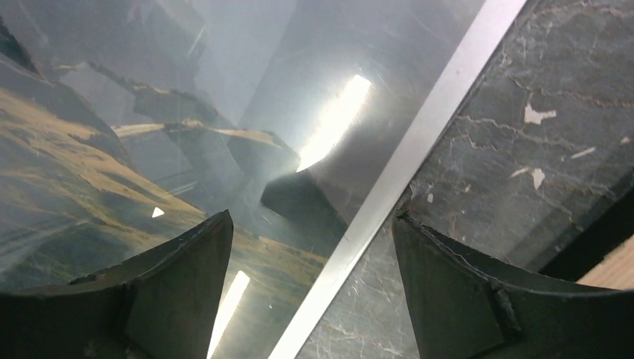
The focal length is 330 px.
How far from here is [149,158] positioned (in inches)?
7.39

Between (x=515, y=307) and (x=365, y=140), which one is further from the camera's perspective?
(x=365, y=140)

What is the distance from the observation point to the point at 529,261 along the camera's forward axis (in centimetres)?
14.0

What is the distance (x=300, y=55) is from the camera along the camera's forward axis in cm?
14.8

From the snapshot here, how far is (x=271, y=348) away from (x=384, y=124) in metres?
0.144

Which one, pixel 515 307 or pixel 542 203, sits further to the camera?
pixel 542 203

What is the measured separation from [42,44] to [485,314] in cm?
25.8

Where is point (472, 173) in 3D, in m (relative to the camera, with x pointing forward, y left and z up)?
(0.139, -0.066, 0.003)

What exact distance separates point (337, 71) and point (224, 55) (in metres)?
0.058

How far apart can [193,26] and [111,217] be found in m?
0.131

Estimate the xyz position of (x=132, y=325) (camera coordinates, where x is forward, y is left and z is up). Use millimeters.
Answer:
(67, 38, -30)

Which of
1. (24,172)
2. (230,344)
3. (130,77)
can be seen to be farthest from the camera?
(24,172)

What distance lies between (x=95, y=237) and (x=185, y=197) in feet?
0.276

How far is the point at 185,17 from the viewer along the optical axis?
0.161 metres

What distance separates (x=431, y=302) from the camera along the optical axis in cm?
10.1

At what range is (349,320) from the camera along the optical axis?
0.567ft

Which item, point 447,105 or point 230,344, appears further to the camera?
point 230,344

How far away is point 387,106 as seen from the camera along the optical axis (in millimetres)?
142

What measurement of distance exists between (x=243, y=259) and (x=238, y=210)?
0.028 meters

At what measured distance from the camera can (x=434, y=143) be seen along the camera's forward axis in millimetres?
140

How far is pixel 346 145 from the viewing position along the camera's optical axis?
15.1 cm

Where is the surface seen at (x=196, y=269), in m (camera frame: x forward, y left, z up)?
(0.102, 0.038, -0.028)

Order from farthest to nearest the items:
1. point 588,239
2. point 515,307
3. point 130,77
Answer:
point 130,77 → point 588,239 → point 515,307
